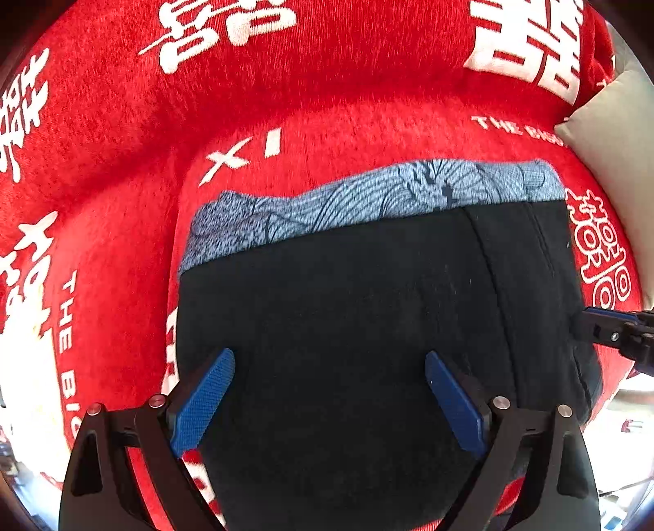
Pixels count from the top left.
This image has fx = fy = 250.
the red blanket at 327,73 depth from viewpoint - 0.220 m
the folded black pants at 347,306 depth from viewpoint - 0.110 m
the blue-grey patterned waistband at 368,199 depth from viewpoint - 0.120 m
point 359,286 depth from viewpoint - 0.112 m
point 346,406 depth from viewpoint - 0.097 m
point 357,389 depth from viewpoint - 0.099 m
